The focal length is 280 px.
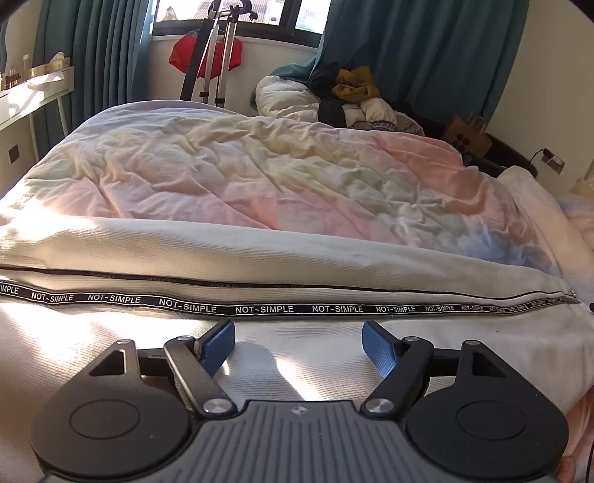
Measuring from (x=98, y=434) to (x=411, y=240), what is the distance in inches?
15.45

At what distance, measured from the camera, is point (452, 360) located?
87mm

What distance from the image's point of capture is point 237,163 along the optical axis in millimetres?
394

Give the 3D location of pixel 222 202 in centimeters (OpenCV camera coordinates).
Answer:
(-9.7, -7.0, 32.6)

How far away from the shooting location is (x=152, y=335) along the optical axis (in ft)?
0.465

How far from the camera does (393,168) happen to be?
0.513 m

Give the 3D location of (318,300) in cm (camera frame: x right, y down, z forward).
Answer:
(1.3, 3.2, 21.7)

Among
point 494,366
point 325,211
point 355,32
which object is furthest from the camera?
point 355,32

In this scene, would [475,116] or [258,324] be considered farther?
[475,116]

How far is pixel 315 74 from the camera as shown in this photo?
3.616ft

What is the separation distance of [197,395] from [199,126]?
485 millimetres

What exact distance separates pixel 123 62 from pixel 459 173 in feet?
5.451

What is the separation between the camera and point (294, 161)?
17.56 inches

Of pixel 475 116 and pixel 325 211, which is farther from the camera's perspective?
pixel 475 116

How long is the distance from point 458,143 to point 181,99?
156.0cm

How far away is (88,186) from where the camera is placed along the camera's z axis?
10.51 inches

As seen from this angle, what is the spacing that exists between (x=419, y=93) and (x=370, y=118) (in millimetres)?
745

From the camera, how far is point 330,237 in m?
0.268

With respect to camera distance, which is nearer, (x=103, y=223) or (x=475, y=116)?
(x=103, y=223)

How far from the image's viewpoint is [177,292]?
18.7 cm

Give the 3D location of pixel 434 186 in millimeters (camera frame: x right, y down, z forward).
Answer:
(287, -159, 537)

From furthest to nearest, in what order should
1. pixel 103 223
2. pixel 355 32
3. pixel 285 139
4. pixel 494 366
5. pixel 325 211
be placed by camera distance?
pixel 355 32 > pixel 285 139 > pixel 325 211 > pixel 103 223 > pixel 494 366

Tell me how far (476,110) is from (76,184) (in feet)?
7.354
